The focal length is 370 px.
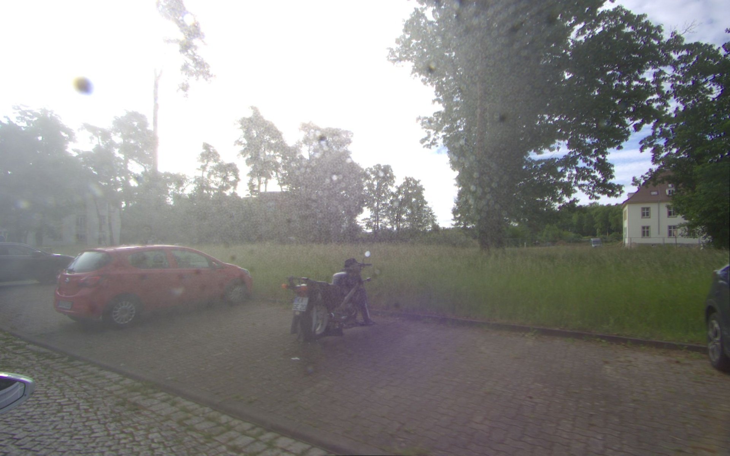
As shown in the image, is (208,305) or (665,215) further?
(665,215)

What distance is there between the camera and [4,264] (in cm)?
1306

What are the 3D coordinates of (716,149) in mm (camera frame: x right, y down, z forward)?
(33107, -7759, 35214)

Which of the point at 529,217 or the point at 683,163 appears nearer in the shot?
the point at 529,217

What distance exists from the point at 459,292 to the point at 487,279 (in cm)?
72

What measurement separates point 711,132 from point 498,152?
29659 mm

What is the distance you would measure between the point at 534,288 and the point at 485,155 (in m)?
15.2

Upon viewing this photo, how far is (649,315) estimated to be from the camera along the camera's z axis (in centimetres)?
601

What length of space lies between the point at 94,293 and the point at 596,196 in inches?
1143

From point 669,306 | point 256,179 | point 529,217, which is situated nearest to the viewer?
point 669,306

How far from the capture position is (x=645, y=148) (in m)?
43.6

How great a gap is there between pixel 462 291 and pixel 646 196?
3555 inches

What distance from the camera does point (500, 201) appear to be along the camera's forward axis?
20624 millimetres

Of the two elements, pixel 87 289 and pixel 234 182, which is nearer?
pixel 87 289

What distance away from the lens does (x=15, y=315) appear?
8.08 metres

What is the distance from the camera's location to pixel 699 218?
3688 cm

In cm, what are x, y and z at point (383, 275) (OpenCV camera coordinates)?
(42, 94, 888)

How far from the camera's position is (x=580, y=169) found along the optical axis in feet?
83.3

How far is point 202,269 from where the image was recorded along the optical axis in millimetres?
8196

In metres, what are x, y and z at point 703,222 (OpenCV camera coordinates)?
(34.21, -1.16, 37.79)

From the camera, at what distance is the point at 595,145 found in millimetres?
23667

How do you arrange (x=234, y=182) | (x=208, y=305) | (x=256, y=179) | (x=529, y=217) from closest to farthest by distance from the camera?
(x=208, y=305) → (x=529, y=217) → (x=256, y=179) → (x=234, y=182)

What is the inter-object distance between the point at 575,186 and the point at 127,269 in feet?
92.8
